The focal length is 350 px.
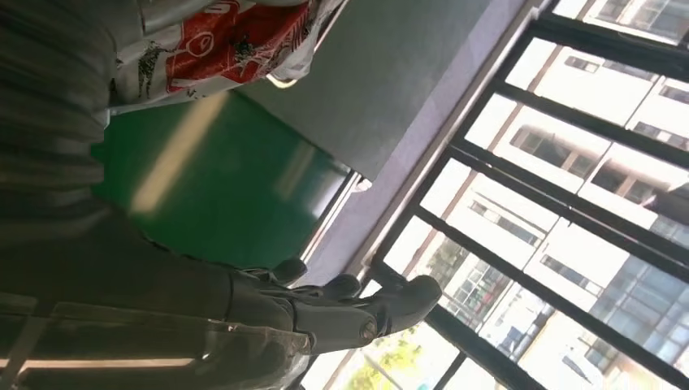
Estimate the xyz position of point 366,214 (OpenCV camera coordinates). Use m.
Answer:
(0.166, 0.106, 2.561)

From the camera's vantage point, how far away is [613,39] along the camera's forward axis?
246.5cm

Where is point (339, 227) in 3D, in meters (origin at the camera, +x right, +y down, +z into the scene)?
(-0.027, 0.185, 2.352)

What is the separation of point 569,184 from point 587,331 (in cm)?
98.3

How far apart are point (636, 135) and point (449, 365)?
2031 mm

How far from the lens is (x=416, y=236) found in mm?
2863

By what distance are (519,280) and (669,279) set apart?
79.8 cm

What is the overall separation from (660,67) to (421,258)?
211.6 cm

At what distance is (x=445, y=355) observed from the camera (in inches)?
97.53

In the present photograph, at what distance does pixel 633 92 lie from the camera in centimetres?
242.8

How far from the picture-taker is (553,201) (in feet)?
8.118

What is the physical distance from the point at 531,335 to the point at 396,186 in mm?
1364

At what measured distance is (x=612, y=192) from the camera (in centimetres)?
233.8

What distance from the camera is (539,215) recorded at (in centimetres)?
249.6

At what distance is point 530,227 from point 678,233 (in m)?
0.793

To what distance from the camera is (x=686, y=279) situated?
6.624 ft

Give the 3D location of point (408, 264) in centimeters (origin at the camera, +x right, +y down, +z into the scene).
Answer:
(52.2, 52.2, 281.5)

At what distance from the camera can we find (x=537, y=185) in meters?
2.551
